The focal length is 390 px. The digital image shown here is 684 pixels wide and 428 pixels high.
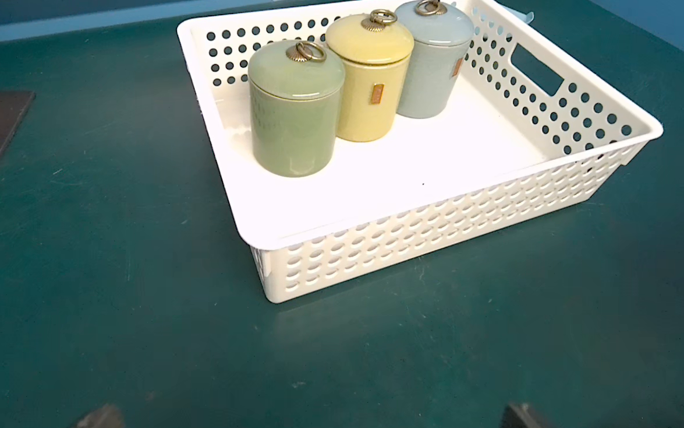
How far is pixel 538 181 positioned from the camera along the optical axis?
11.89 inches

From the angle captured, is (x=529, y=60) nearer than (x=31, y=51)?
No

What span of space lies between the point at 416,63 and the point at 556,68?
13.1 cm

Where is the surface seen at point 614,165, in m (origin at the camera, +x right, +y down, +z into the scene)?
(0.217, -0.038, 0.331)

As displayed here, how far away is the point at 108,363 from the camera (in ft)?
0.776

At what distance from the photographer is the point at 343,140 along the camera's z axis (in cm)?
37.8

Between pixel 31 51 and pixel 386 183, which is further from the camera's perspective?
pixel 31 51

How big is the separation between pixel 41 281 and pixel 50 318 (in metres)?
0.030

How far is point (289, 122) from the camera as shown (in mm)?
305

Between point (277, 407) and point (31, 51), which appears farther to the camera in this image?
point (31, 51)

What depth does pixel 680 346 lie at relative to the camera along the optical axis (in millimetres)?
300

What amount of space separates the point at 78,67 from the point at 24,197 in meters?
0.178

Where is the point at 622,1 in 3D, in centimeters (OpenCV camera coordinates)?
(45.8, -32.9, 66.4)

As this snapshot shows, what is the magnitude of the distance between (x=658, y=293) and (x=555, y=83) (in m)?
0.250

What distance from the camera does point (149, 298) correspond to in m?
0.263

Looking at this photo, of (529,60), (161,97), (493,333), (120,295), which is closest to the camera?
(120,295)

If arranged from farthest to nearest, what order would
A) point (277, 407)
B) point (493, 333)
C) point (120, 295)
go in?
point (493, 333) → point (120, 295) → point (277, 407)

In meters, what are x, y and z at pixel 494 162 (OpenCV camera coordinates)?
(0.145, -0.047, 0.388)

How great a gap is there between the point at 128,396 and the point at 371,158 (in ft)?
0.837

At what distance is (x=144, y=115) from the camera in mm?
369

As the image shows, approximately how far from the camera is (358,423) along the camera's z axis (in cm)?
23.9

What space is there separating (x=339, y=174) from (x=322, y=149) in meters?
0.028

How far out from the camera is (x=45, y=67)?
39.7cm
